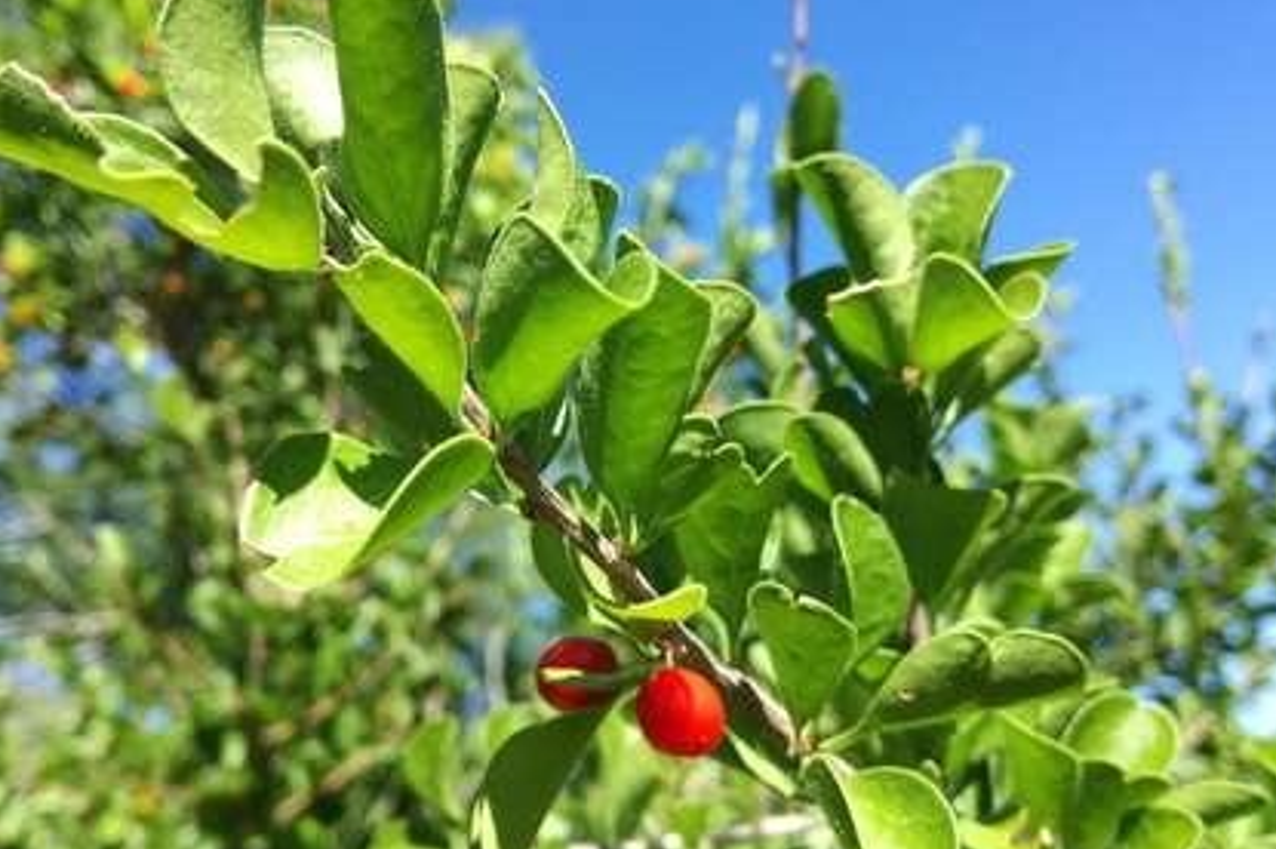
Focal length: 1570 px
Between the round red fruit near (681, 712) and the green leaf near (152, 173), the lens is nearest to the green leaf.
